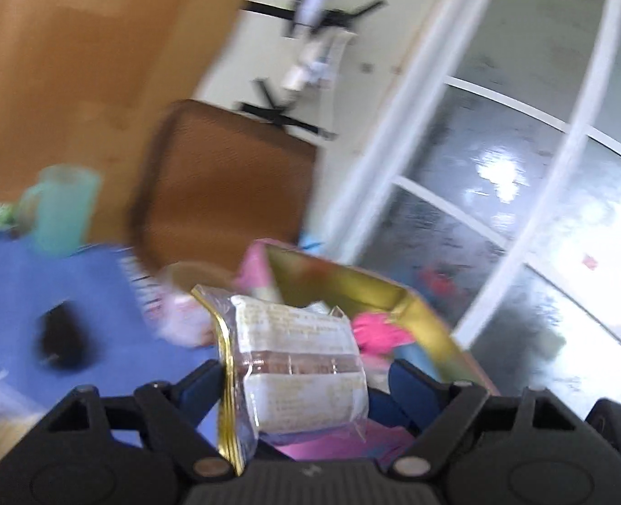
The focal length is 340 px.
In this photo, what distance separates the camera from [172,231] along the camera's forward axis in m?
0.510

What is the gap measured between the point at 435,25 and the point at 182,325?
2.681 feet

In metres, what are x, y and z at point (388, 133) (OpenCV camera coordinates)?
(0.175, -0.271, 0.724)

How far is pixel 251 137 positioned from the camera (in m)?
0.535

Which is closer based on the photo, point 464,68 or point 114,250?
point 114,250

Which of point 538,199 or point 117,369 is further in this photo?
point 538,199

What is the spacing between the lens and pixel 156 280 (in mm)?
389

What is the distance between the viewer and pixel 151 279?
386 mm

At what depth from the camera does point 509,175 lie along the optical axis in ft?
1.871

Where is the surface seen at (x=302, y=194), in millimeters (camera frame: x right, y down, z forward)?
(-16, -116, 674)

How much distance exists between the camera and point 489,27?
593mm

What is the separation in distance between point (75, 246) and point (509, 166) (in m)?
0.740

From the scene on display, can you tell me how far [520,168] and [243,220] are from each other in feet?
1.766

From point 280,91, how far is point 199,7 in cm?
21.6

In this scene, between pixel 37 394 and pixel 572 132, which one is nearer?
pixel 37 394

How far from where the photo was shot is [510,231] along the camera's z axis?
1.843ft

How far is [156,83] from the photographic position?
1.347ft

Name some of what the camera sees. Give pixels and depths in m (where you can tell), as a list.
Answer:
- clear snack packet (298, 360)
- blue tablecloth (7, 293)
- teal cup (62, 211): 0.323 m
